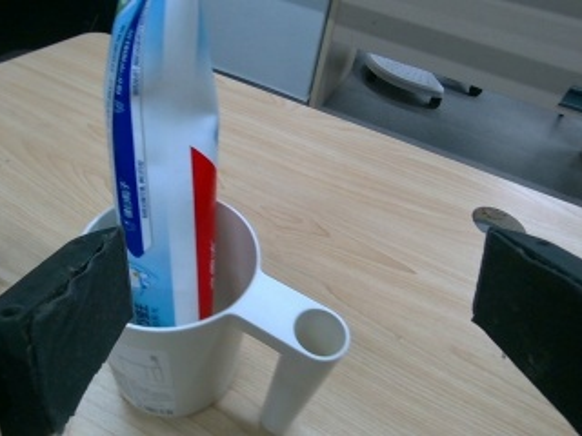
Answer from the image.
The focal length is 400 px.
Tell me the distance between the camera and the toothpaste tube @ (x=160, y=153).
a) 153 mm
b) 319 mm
a
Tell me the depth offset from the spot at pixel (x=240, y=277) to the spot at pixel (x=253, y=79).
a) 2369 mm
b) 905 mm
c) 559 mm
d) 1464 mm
d
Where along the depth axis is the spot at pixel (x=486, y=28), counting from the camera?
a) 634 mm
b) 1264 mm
b
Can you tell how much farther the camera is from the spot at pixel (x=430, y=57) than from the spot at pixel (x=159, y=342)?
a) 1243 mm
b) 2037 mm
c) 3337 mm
a
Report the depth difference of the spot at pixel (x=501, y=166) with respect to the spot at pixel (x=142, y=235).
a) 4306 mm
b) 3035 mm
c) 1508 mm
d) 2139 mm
c
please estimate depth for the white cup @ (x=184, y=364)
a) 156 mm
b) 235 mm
a
